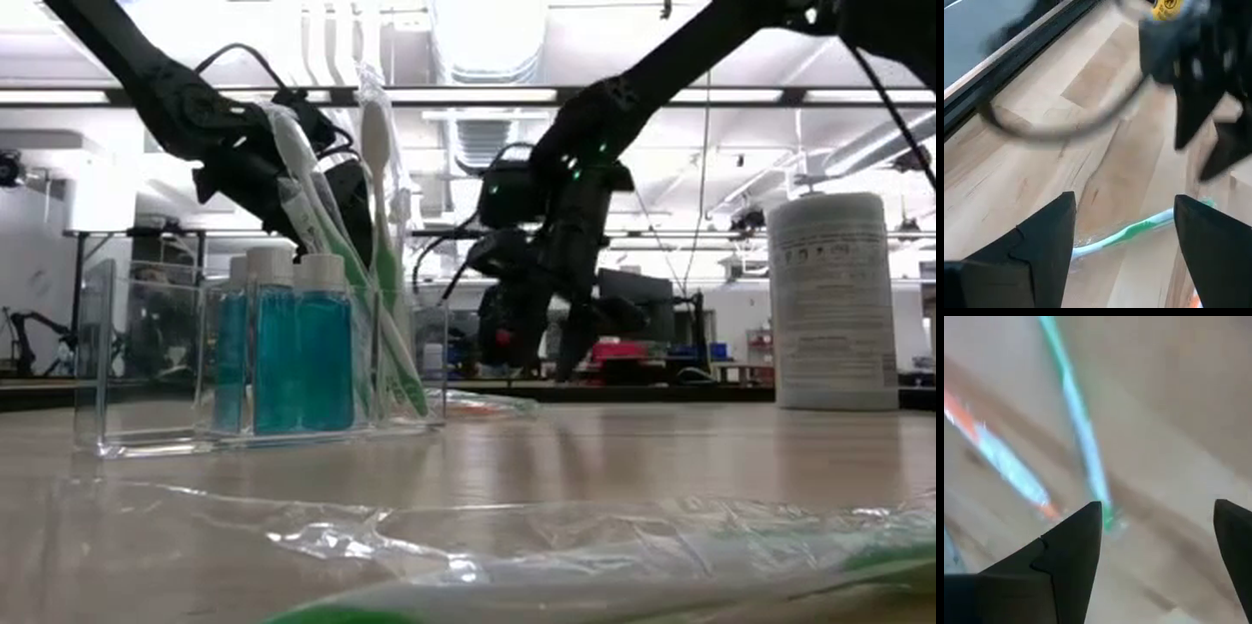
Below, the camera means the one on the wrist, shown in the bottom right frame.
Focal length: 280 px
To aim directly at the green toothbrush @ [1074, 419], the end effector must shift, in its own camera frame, up.
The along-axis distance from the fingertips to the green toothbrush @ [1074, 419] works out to 2 inches.
